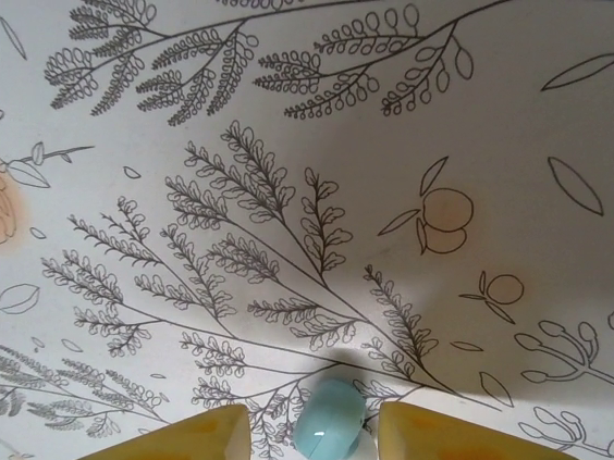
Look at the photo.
What is the distance that the fingertips are from the loose teal earbud located at <330, 417>? 0.007 m.
